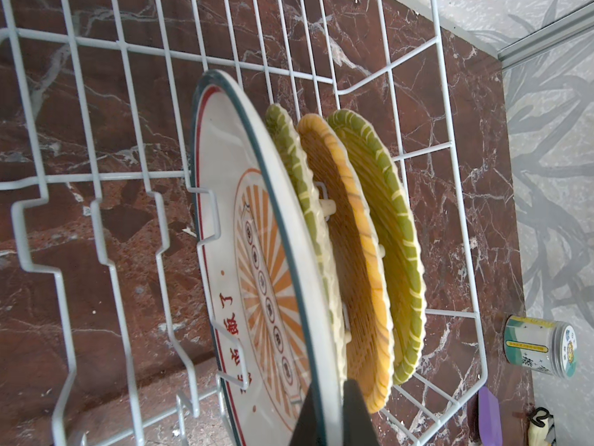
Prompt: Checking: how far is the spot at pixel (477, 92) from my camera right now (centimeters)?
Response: 50.0 cm

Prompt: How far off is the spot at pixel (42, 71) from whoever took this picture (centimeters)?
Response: 21.2 cm

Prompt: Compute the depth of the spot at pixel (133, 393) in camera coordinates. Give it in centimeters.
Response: 21.9 cm

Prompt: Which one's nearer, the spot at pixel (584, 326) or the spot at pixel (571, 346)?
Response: The spot at pixel (571, 346)

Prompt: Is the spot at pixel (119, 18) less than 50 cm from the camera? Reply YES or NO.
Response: YES

